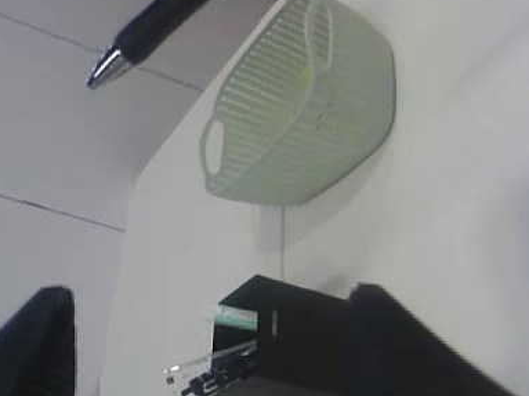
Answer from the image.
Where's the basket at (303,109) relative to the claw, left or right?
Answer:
right
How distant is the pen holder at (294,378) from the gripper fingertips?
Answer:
383 mm
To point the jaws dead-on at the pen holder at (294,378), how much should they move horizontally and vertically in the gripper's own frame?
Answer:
65 mm to the right, then 244 mm down
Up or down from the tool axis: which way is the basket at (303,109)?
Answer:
down
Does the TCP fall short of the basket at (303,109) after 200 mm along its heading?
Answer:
yep
